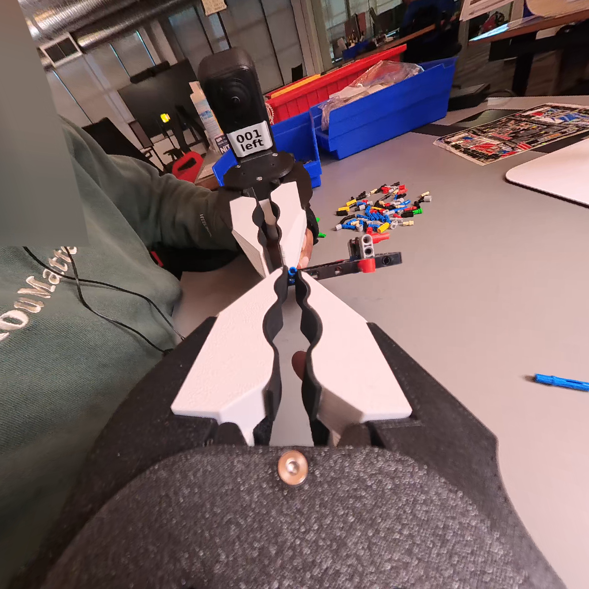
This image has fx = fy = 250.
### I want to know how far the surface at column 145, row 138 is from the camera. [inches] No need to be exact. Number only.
125

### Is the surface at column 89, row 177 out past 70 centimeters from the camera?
No

